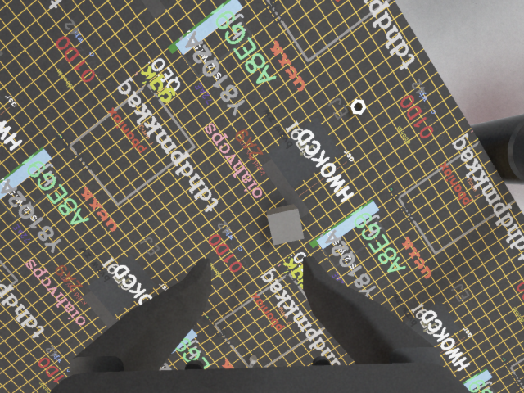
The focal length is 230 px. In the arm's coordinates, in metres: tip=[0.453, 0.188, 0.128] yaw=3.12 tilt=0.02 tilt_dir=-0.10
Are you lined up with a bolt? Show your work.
Bolt: at (252, 361)
Where the gripper would land: (258, 221)
Error right in the image ≈ -0.010 m
Error up in the image ≈ -0.189 m
Image right, in the arm's axes = (cos(yaw), sin(yaw)) = (cos(3.12), sin(3.12)) = (-1.000, 0.022)
Image up, in the arm's axes = (-sin(yaw), cos(yaw)) = (-0.022, -1.000)
Move = error right * image right + error up * image up = -0.010 * (-1.000, 0.022) + (-0.189) * (-0.022, -1.000) = (0.014, 0.189) m
New position = tip + move = (0.453, 0.188) + (0.014, 0.189) = (0.467, 0.377) m
Distance to move = sqrt(0.014^2 + 0.189^2) = 0.190 m
Lined up (within 0.02 m)? 0.190 >= 0.02, so no
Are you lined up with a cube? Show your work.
Cube: at (285, 224)
Where the gripper would land: (258, 221)
Error right in the image ≈ 0.031 m
Error up in the image ≈ 0.004 m
Image right, in the arm's axes = (cos(yaw), sin(yaw)) = (cos(3.12), sin(3.12)) = (-1.000, 0.022)
Image up, in the arm's axes = (-sin(yaw), cos(yaw)) = (-0.022, -1.000)
Move = error right * image right + error up * image up = 0.031 * (-1.000, 0.022) + 0.004 * (-0.022, -1.000) = (-0.031, -0.003) m
New position = tip + move = (0.453, 0.188) + (-0.031, -0.003) = (0.422, 0.185) m
Distance to move = sqrt((-0.031)^2 + (-0.003)^2) = 0.031 m
Lined up (within 0.02 m)? 0.031 >= 0.02, so no
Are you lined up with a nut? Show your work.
Nut: at (360, 106)
Where the gripper would land: (258, 221)
Error right in the image ≈ 0.125 m
Error up in the image ≈ 0.142 m
Image right, in the arm's axes = (cos(yaw), sin(yaw)) = (cos(3.12), sin(3.12)) = (-1.000, 0.022)
Image up, in the arm's axes = (-sin(yaw), cos(yaw)) = (-0.022, -1.000)
Move = error right * image right + error up * image up = 0.125 * (-1.000, 0.022) + 0.142 * (-0.022, -1.000) = (-0.128, -0.139) m
New position = tip + move = (0.453, 0.188) + (-0.128, -0.139) = (0.325, 0.049) m
Distance to move = sqrt((-0.128)^2 + (-0.139)^2) = 0.189 m
Lined up (within 0.02 m)? 0.189 >= 0.02, so no
